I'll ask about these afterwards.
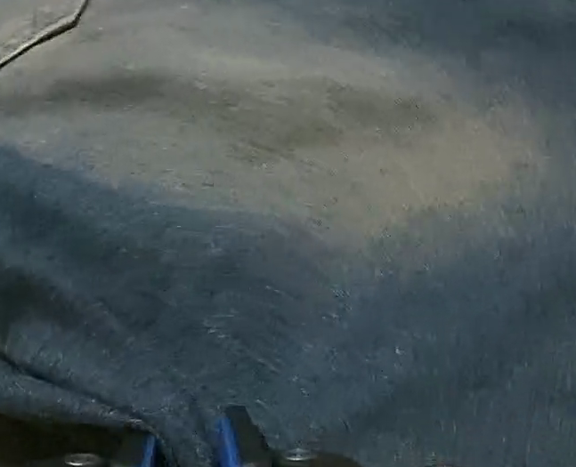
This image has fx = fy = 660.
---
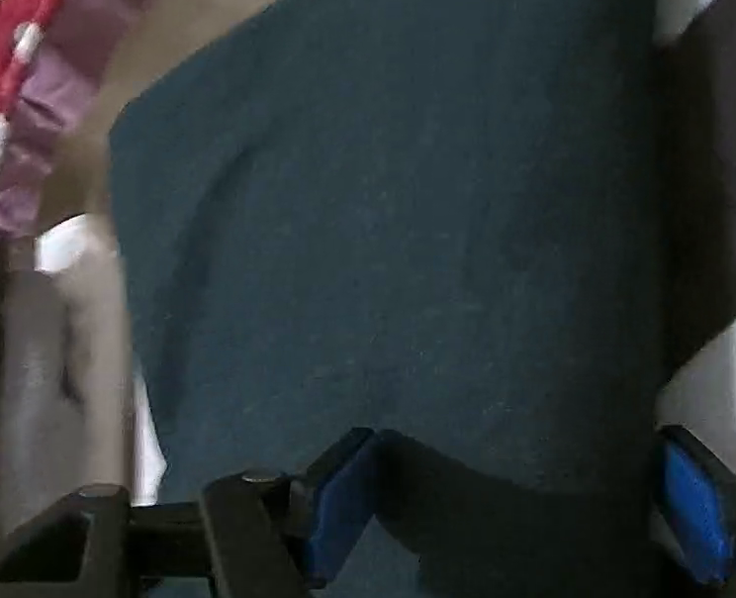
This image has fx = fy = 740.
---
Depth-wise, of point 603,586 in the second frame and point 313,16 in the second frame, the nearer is point 603,586 in the second frame.
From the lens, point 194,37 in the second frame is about 44 cm away.
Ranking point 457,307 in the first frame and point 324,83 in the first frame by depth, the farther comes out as point 324,83 in the first frame.
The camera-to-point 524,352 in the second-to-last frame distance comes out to 15 cm.
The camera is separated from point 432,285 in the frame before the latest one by 16 cm.
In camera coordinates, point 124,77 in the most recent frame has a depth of 47 cm.
